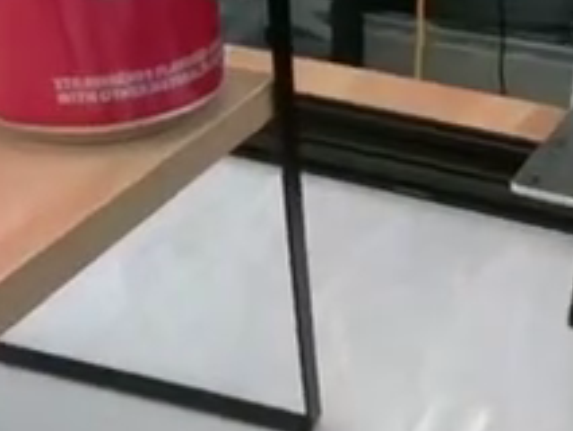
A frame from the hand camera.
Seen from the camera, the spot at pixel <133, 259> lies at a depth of 473 millimeters.
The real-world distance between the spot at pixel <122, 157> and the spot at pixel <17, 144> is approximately 27 millimeters.
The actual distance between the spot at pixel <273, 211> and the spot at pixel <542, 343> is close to 182 millimeters.
